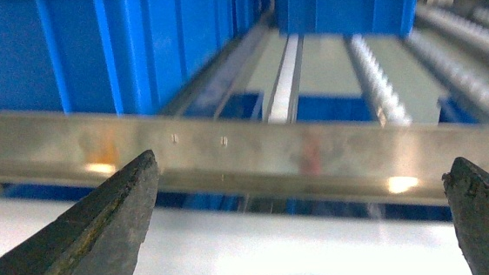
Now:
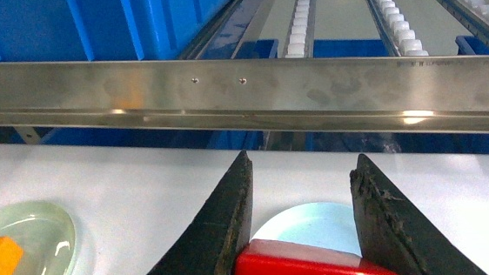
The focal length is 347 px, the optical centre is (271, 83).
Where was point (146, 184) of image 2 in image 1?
hidden
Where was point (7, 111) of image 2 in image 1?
out of view
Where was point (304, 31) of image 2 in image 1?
[288, 89]
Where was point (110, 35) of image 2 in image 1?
[90, 88]
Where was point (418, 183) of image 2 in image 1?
[404, 254]
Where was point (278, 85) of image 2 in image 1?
[260, 147]
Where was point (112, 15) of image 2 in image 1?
[94, 69]
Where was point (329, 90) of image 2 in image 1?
[312, 155]
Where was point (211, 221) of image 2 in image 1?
on the gripper
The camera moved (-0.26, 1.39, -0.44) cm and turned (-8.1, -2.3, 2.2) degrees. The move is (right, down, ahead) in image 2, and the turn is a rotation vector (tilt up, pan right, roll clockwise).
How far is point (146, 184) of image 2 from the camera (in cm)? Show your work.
In image 1: hidden, so can't triangulate
Depth ≈ 48.0 cm
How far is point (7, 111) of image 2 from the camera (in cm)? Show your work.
In image 1: out of view, so can't triangulate
Depth ≈ 46.2 cm
